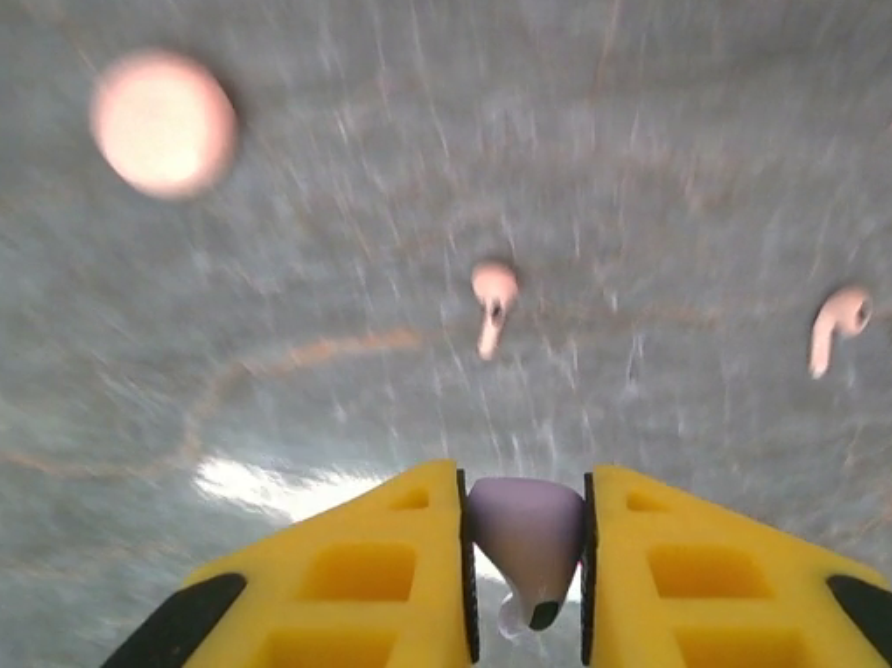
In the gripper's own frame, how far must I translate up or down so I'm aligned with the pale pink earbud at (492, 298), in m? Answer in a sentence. In the gripper's frame, the vertical correction needed to align with the pale pink earbud at (492, 298) is 0.053 metres down.
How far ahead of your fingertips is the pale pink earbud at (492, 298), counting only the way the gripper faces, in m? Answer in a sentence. The approach depth from the fingertips to the pale pink earbud at (492, 298) is about 0.143 metres.
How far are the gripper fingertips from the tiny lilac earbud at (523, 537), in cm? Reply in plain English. Straight-line range from the fingertips to the tiny lilac earbud at (523, 537): 0.9 centimetres.
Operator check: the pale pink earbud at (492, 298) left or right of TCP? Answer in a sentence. To reach the pale pink earbud at (492, 298), the hand has to go left.
